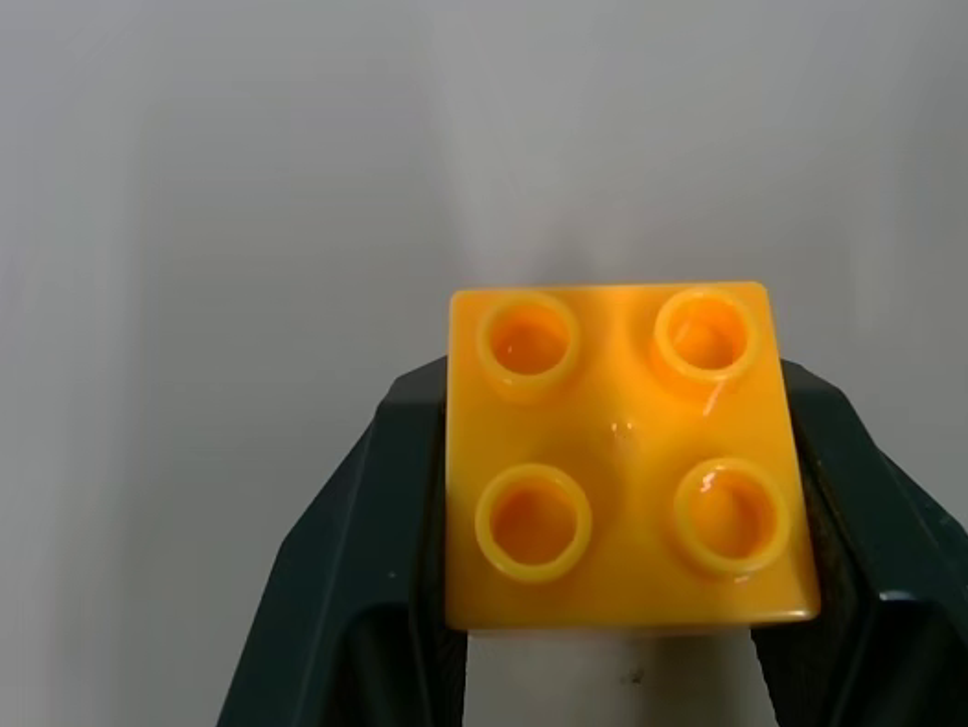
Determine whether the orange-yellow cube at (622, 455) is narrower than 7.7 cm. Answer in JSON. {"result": true}
